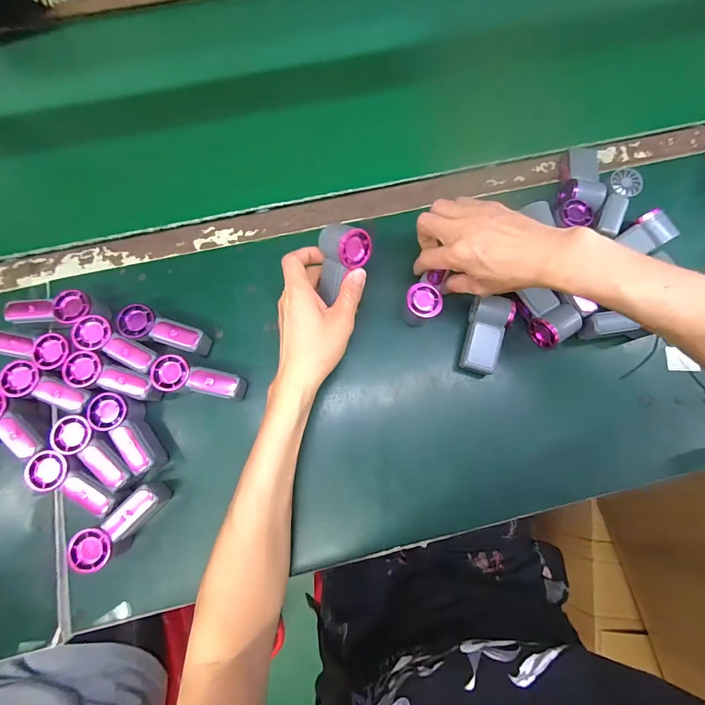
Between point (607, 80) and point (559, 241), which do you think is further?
point (607, 80)

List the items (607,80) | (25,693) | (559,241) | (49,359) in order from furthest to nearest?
(607,80) → (25,693) → (49,359) → (559,241)

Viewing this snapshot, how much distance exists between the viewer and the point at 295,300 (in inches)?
14.05

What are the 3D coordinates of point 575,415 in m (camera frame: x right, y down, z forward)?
(0.278, 0.079, 0.454)

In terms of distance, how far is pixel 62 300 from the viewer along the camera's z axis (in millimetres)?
404

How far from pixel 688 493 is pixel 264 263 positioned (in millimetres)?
621

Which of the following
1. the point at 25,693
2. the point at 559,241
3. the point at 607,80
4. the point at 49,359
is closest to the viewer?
the point at 559,241

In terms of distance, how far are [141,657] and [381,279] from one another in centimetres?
63.9

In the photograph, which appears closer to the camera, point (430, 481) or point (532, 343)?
point (430, 481)

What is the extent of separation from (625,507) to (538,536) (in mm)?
321

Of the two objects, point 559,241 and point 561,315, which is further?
point 561,315

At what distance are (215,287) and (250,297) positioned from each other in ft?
0.153

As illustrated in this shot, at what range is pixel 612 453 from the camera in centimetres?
44.2

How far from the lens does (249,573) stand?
0.320m

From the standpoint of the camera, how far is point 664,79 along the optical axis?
993mm

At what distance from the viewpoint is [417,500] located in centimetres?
40.9

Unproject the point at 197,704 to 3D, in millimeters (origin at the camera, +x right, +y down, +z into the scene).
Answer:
(-117, 267, 276)

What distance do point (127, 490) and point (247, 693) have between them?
217 millimetres

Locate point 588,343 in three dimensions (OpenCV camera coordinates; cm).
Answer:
(29.8, -1.1, 46.0)

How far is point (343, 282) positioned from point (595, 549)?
0.745 meters

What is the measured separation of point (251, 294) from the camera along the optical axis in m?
0.459

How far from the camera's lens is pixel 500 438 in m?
0.434

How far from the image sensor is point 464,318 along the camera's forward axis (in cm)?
45.8
